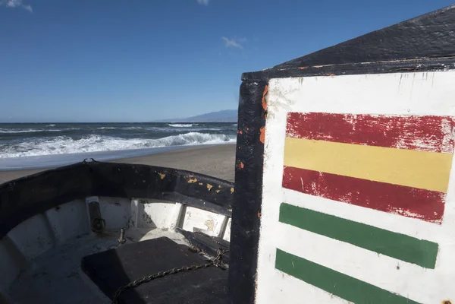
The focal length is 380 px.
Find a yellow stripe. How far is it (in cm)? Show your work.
Position in the image: (371, 162)
Opposite edges: (284, 151), (448, 172)
Apparent size = sqrt((448 - 284)^2 + (172 - 151)^2) = 165 px
Actual size: about 42.0 cm
Distance from the camera = focal length * actual size / apparent size = 380 * 42.0 / 165 = 96.7 cm
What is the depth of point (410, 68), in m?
0.90
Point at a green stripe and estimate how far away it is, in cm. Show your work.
Position in the image: (362, 235)
Opposite edges: (280, 210), (436, 256)
Apparent size = sqrt((436 - 280)^2 + (256 - 210)^2) = 163 px
Actual size: about 42.6 cm
Distance from the camera = focal length * actual size / apparent size = 380 * 42.6 / 163 = 99.3 cm
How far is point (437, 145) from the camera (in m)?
0.89
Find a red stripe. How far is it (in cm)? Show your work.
Position in the image: (375, 131)
Opposite edges: (287, 125), (453, 135)
Apparent size = sqrt((453 - 287)^2 + (135 - 125)^2) = 166 px
Actual size: about 41.4 cm
Distance from the camera = focal length * actual size / apparent size = 380 * 41.4 / 166 = 94.8 cm
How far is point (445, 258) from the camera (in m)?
0.90
